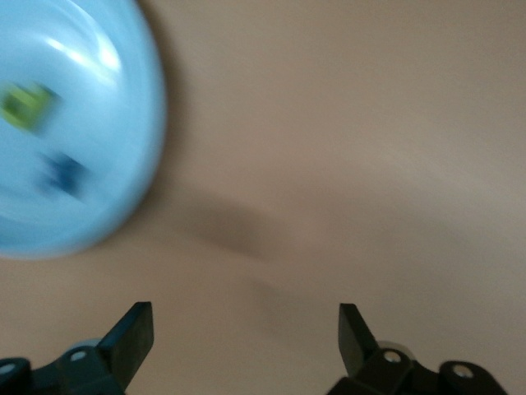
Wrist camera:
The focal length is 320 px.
Operator: How far must the jaws travel forward to reach the level of the yellow-green letter at pixel <27, 105>?
Robot: about 0.049m
Operator: I'm trying to aim at the dark blue letter at pixel <63, 174> — tell me the sideways and up/down shift.
Robot: 0.127m left, 0.076m up
Operator: Which way is the yellow-green letter at pixel <27, 105> from the fingertips, left or right, and how far?
Robot: 0.143m left
Operator: How far would the fingers have to move in a straight line to touch the blue plate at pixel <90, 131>?
Robot: about 0.156m
Operator: How much should the hand move up or down, in its own frame, to line up with the yellow-green letter at pixel <27, 105>?
Robot: 0.120m up
Operator: How much reach is still needed along the approach axis to get level with the dark blue letter at pixel <63, 174>?
Robot: about 0.057m
